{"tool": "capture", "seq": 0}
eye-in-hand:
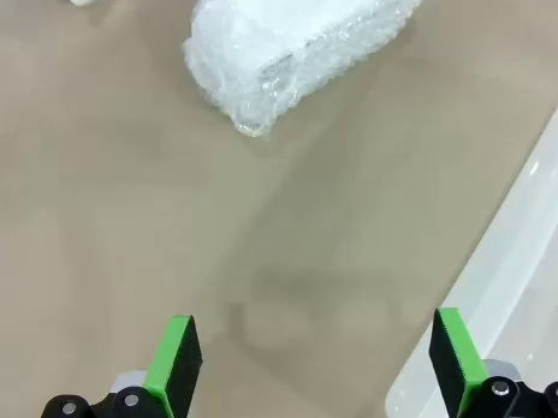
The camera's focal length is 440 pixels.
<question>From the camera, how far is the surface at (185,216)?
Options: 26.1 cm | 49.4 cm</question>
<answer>26.1 cm</answer>
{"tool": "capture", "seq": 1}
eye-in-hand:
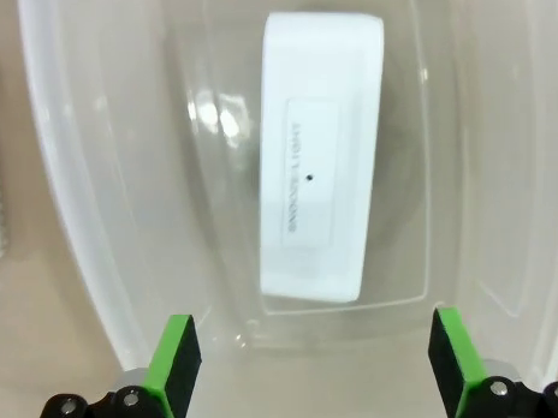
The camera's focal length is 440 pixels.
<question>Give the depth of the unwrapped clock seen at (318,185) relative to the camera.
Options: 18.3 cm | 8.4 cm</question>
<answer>18.3 cm</answer>
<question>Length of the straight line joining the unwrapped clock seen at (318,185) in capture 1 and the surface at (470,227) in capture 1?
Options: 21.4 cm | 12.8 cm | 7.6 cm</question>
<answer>12.8 cm</answer>
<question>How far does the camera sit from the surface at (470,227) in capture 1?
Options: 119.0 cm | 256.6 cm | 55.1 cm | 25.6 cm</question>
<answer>25.6 cm</answer>
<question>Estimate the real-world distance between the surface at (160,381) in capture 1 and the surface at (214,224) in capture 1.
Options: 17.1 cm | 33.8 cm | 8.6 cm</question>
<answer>17.1 cm</answer>
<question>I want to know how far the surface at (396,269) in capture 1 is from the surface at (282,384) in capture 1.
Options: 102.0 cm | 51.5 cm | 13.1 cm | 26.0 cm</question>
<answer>13.1 cm</answer>
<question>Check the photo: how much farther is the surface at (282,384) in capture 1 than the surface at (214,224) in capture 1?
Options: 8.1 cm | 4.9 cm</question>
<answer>4.9 cm</answer>
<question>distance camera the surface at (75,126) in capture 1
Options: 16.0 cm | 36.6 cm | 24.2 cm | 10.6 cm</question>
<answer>16.0 cm</answer>
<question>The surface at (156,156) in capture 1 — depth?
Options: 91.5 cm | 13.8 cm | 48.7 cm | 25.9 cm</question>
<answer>25.9 cm</answer>
